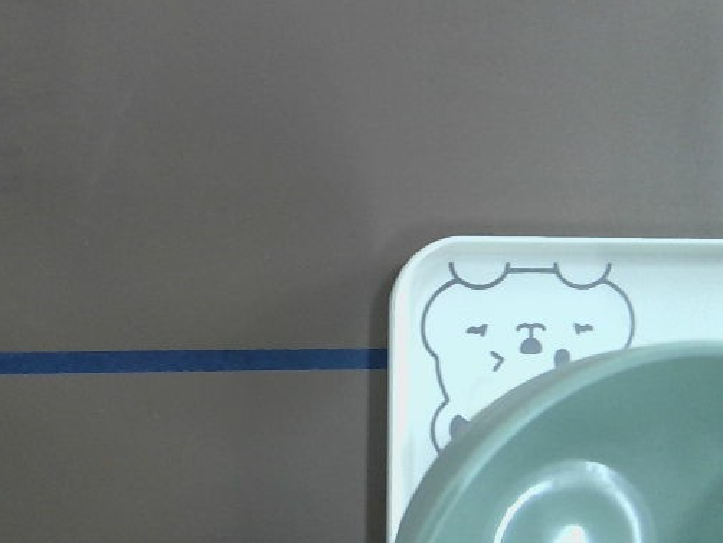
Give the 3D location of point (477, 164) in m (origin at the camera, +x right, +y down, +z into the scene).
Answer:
(0.057, -0.052, 0.332)

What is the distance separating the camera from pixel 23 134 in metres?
0.287

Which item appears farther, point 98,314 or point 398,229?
point 398,229

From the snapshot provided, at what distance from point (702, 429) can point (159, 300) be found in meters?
0.217

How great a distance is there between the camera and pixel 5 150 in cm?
28.5

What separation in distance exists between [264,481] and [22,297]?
13.5cm

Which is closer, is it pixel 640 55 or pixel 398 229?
pixel 398 229

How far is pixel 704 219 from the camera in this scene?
14.13 inches

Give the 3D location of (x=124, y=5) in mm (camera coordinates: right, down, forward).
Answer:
(-106, -120, 297)

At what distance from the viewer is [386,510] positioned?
1.040ft

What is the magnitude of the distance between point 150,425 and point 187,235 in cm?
8.7

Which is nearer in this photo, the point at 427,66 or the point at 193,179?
the point at 193,179

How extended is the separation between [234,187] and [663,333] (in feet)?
0.751

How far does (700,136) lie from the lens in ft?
1.180

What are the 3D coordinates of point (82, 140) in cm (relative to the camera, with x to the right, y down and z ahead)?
(-12.3, -5.8, 29.2)

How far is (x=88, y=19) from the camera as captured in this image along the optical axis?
0.963ft

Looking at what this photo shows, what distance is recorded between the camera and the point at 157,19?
30.0cm

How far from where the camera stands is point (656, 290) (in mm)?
350

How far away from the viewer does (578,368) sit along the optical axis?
181 mm
